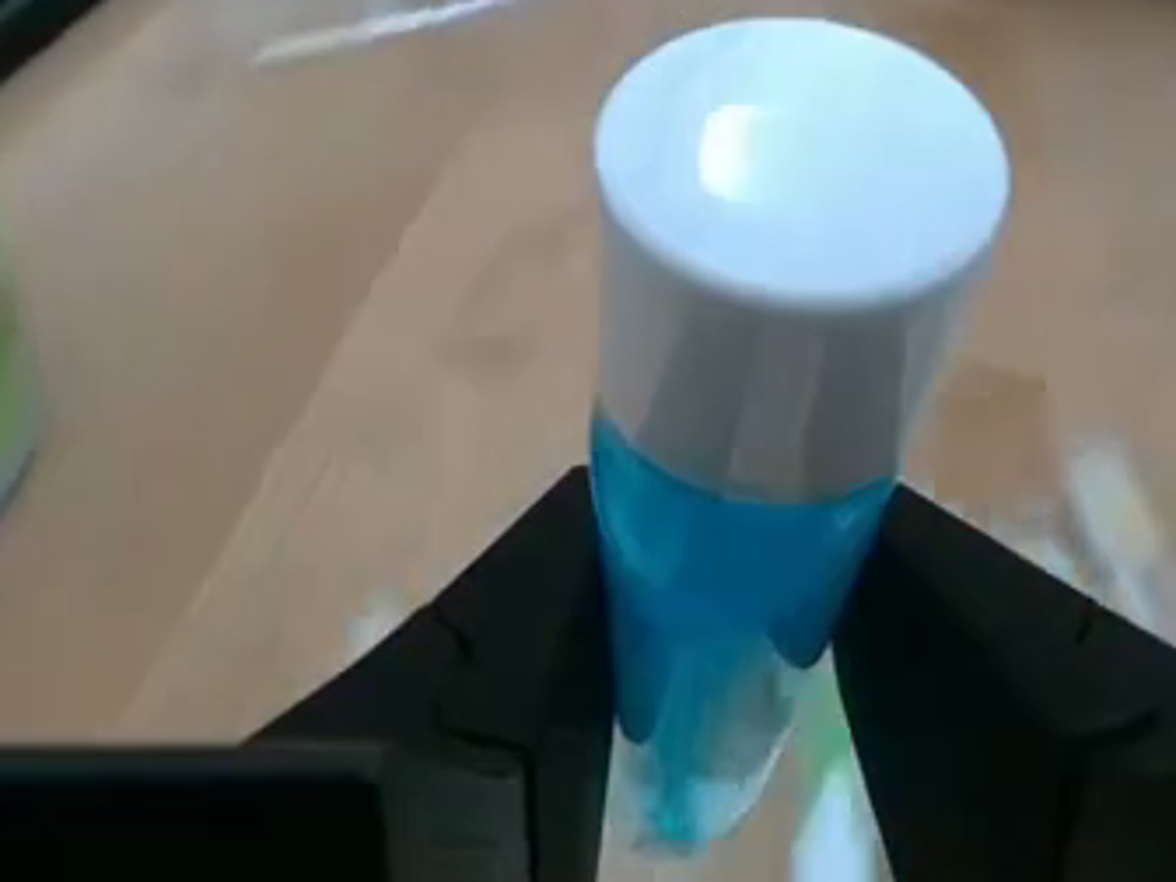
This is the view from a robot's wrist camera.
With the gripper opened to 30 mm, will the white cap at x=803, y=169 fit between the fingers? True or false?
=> True.
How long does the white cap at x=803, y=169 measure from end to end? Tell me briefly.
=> The actual length of the white cap at x=803, y=169 is close to 26 mm.
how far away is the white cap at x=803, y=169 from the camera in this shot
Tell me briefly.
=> From the lens, the white cap at x=803, y=169 is about 57 mm away.
